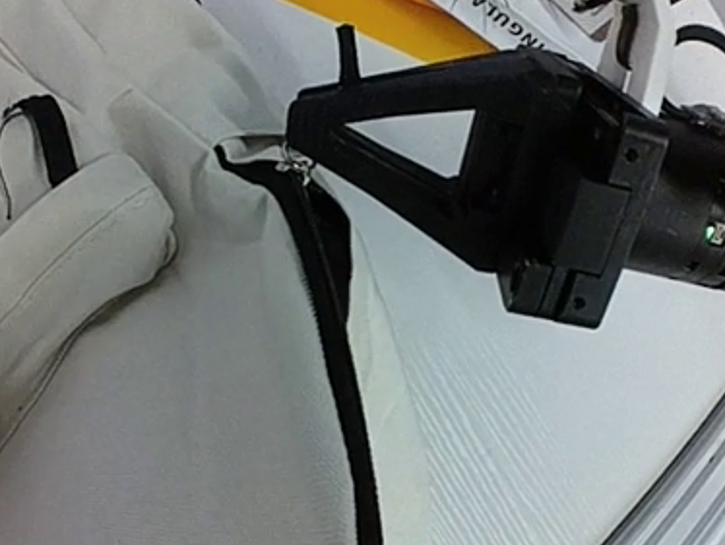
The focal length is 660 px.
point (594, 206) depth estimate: 16.5 cm
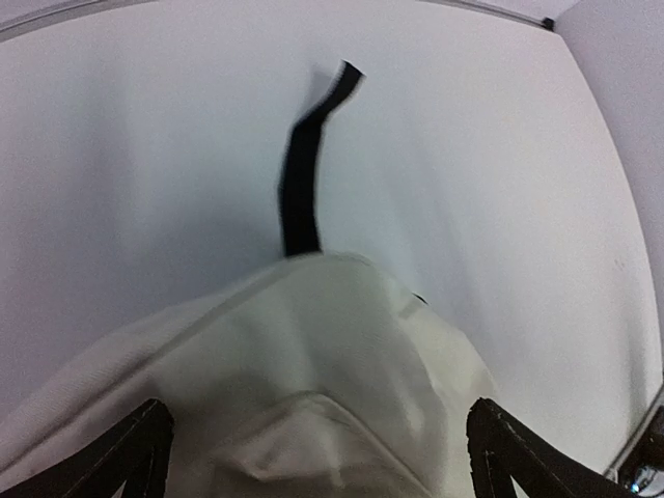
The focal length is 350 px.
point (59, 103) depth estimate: 20.9 cm
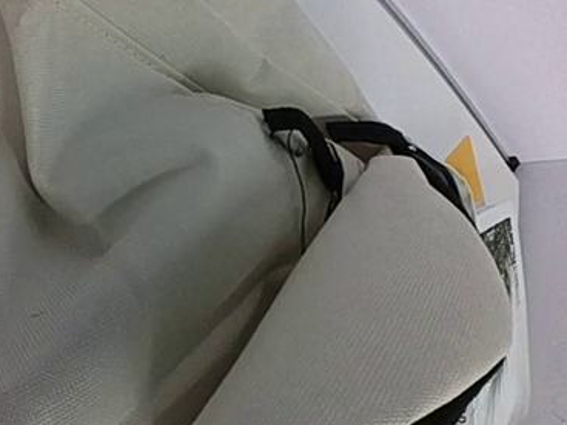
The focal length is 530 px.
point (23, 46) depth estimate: 18.6 cm
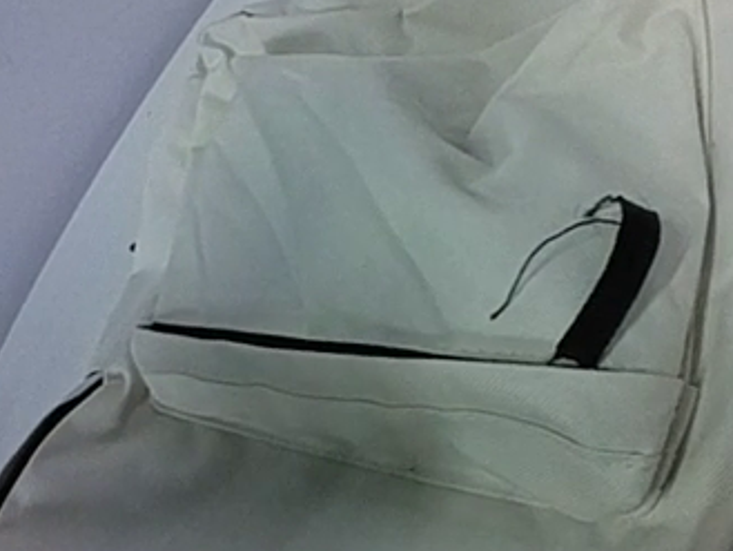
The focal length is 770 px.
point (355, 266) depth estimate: 23.9 cm
